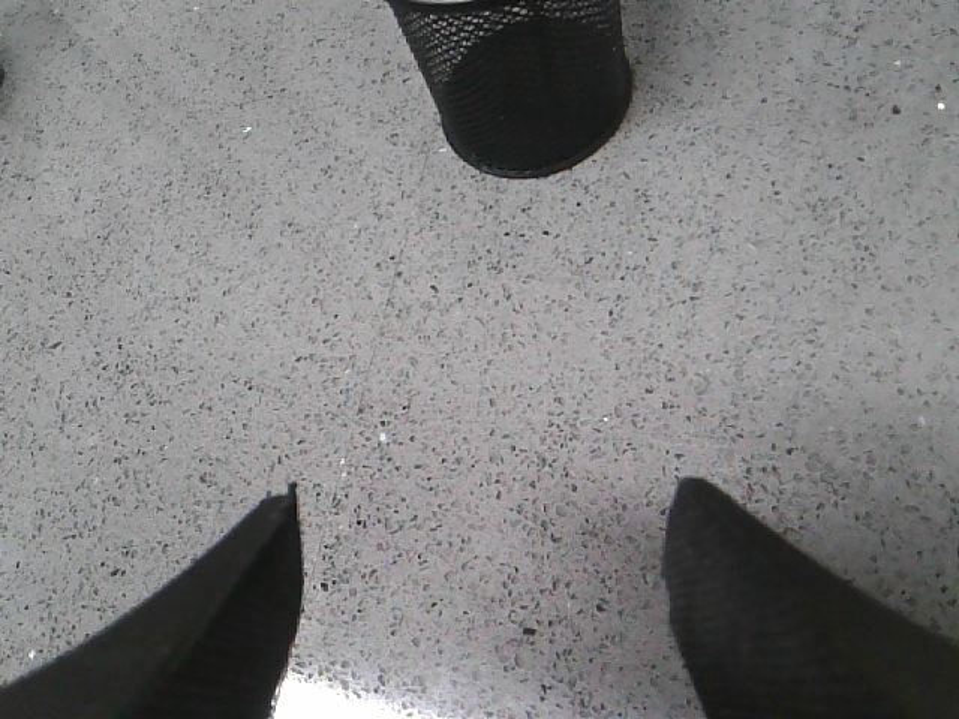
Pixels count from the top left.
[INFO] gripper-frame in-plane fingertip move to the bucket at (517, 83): 13 mm to the right / 66 mm up
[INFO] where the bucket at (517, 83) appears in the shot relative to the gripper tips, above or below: above
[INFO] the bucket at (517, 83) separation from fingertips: 189 mm
